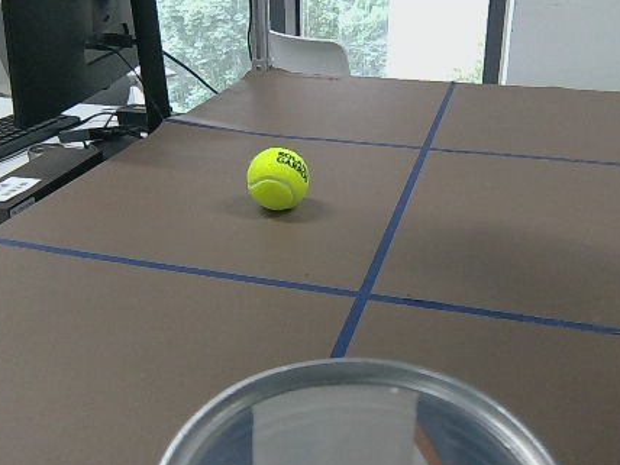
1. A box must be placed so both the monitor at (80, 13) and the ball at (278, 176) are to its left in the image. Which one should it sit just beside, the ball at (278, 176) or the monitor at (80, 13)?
the ball
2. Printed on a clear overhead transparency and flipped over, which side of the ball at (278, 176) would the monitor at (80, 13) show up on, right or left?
right
